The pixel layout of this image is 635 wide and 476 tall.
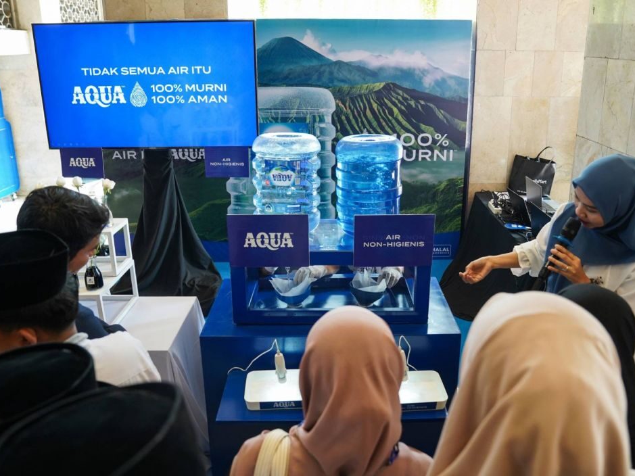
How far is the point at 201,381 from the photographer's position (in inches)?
145

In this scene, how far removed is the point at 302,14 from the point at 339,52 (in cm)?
96

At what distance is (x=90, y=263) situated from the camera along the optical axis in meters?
3.35

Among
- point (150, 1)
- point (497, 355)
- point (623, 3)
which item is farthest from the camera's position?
point (150, 1)

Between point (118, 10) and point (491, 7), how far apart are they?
12.9 ft

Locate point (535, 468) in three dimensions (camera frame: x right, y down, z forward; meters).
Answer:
(0.37, 0.39, 0.97)

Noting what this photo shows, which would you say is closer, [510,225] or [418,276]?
[418,276]

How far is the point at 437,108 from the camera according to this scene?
6.03 m

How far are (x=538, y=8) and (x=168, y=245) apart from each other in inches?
173

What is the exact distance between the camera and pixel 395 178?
3.67m

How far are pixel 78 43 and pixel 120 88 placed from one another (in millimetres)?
422

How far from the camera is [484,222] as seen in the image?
223 inches

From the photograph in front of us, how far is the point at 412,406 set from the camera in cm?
262

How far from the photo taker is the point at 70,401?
2.47ft

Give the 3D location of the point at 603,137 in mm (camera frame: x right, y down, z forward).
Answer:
(1718, -603, 3445)

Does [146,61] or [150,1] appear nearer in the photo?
[146,61]

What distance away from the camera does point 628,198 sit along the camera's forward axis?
7.95 feet

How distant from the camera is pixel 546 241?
296 cm

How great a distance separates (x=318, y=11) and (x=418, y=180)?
7.37 feet

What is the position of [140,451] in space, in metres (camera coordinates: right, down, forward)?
(-0.21, 0.25, 0.66)

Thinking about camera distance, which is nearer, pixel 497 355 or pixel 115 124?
pixel 497 355

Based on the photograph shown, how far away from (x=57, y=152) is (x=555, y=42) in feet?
18.7

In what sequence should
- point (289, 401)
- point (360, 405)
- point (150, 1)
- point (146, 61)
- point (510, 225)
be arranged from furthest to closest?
point (150, 1), point (510, 225), point (146, 61), point (289, 401), point (360, 405)
